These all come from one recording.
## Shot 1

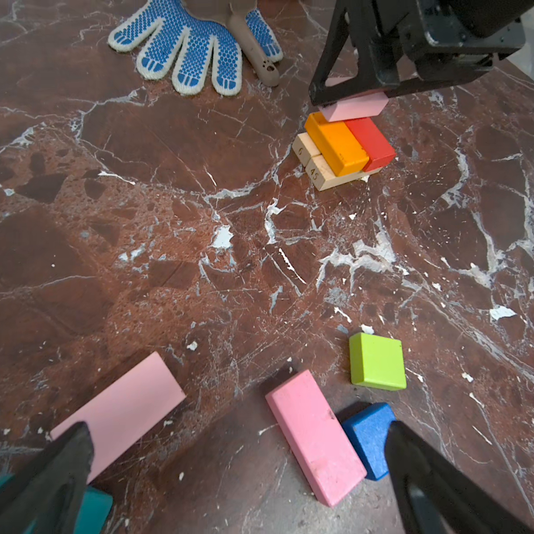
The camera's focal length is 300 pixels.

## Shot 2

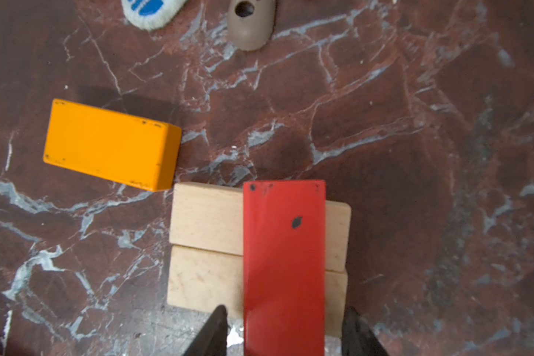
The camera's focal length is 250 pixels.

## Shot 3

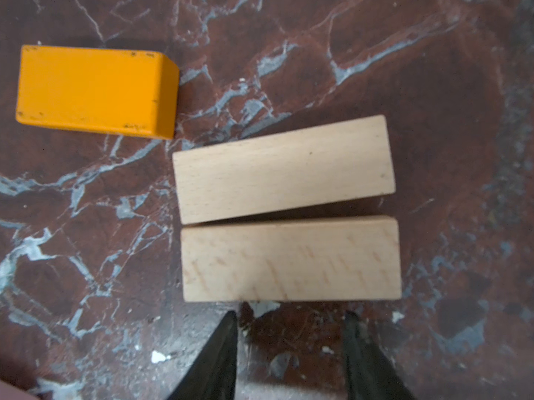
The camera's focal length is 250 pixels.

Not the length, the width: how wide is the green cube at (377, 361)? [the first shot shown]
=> 1.4 inches
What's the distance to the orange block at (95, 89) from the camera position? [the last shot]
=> 3.7 inches
